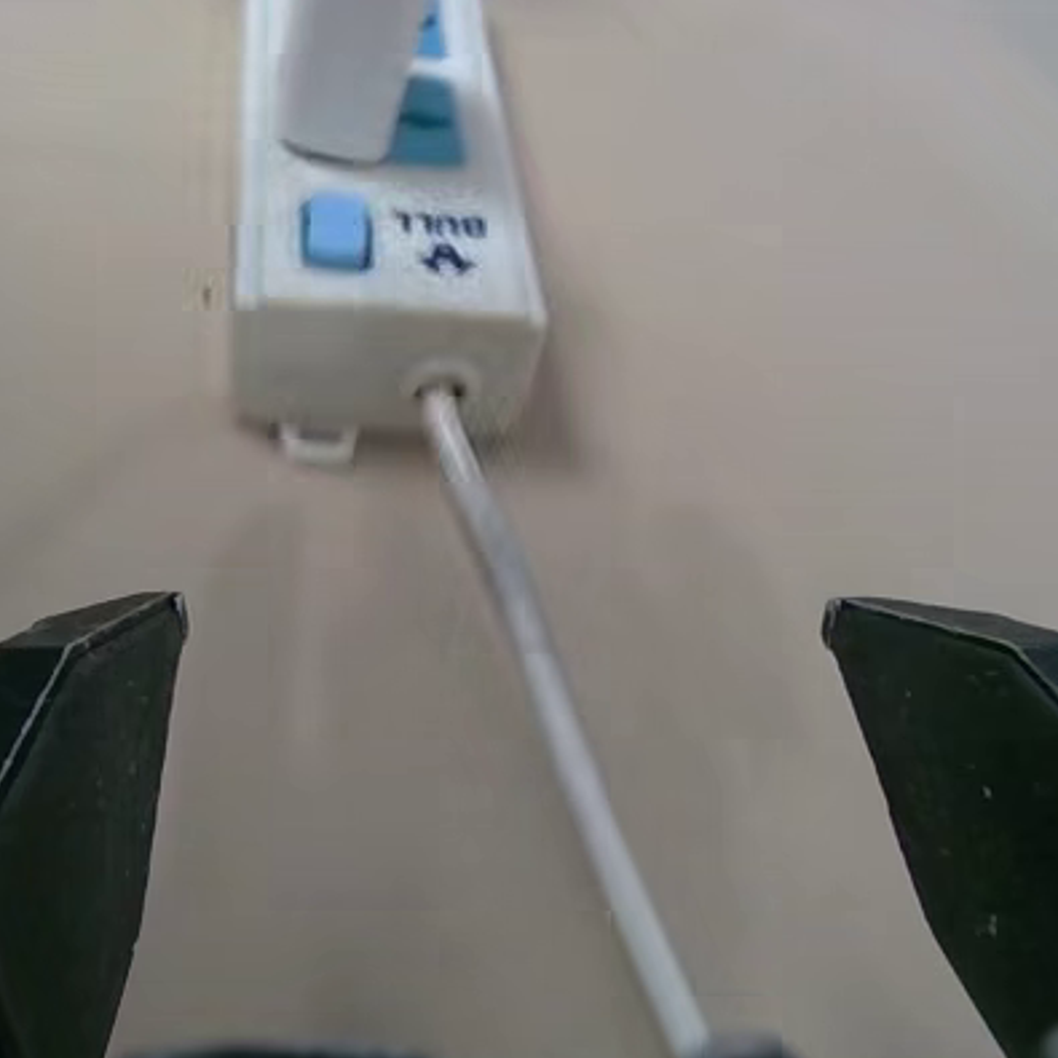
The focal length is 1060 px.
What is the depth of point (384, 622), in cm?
20.6
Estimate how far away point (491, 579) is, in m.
0.200
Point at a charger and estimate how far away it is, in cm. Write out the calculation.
Pixel: (368, 4)
Edge pixels: (293, 4), (416, 27)
Size in the image = sqrt((416 - 293)^2 + (27 - 4)^2) = 125 px
Actual size: about 2.3 cm
Depth = focal length * actual size / size in the image = 1060 * 2.3 / 125 = 19.5 cm
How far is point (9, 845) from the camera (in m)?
0.063
